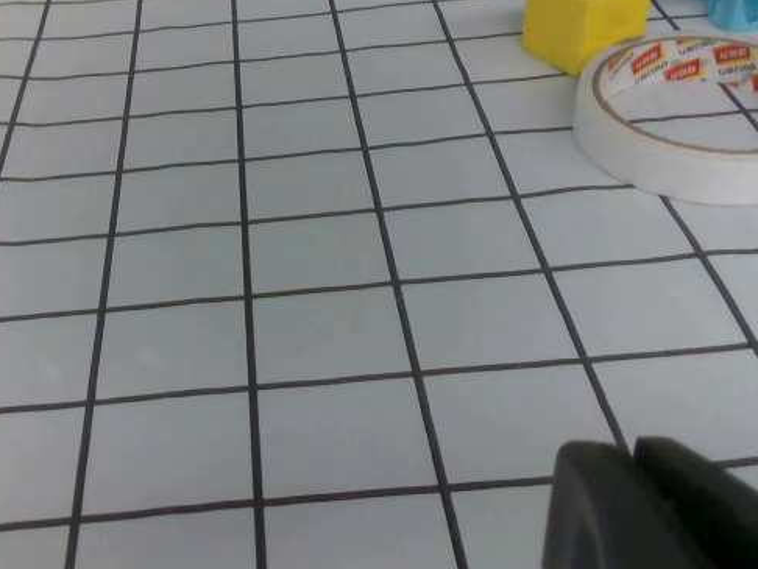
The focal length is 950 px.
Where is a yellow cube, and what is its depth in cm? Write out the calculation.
Pixel: (587, 8)
Endpoints: (524, 8), (645, 21)
Apparent size = sqrt((645 - 524)^2 + (21 - 8)^2) = 122 px
Physical size: about 4.9 cm
Distance from the camera = focal length * physical size / apparent size = 950 * 4.9 / 122 = 38.2 cm
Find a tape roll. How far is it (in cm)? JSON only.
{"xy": [672, 103], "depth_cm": 38.8}
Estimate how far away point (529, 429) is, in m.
0.27
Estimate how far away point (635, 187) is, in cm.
34.7
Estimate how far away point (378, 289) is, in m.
0.32
